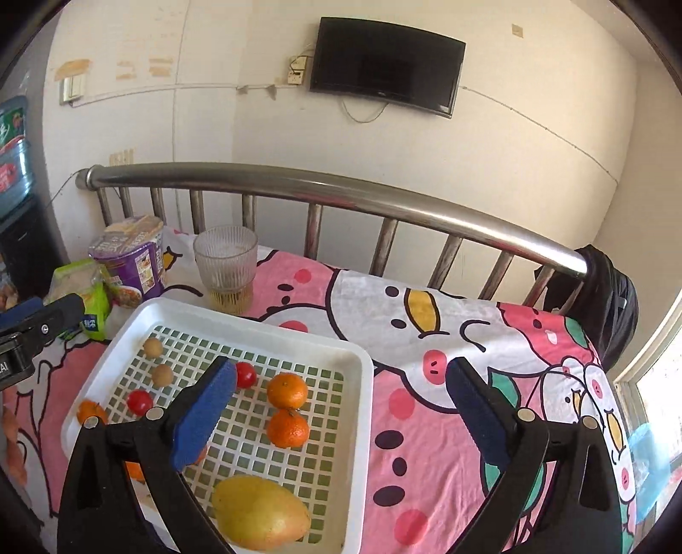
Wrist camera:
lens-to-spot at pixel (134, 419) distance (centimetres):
19.0
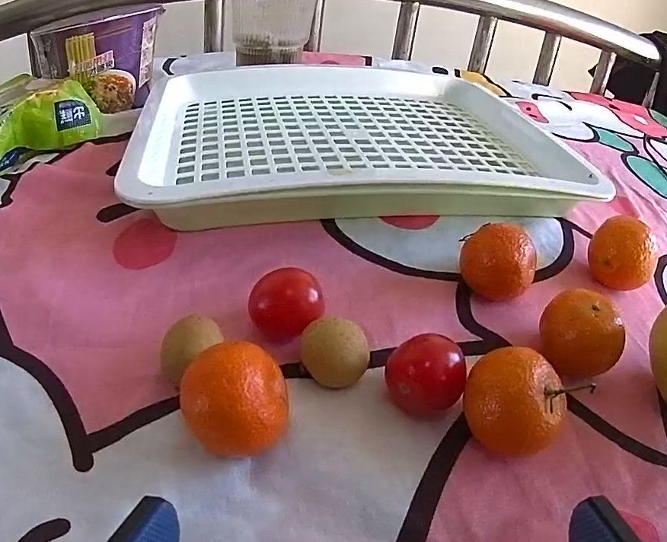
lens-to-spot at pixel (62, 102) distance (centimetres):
31.1
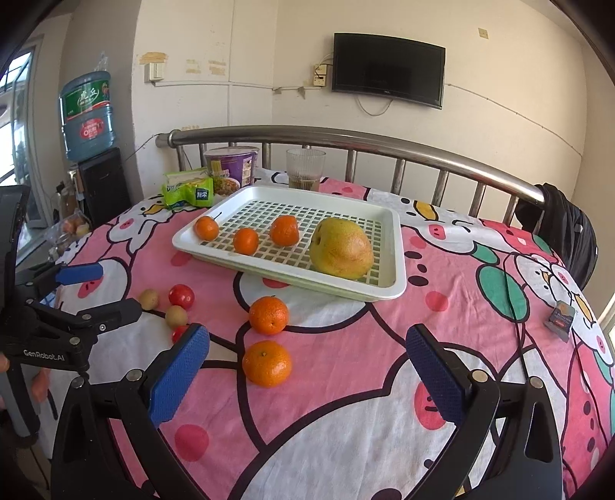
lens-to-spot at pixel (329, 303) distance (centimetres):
26.8
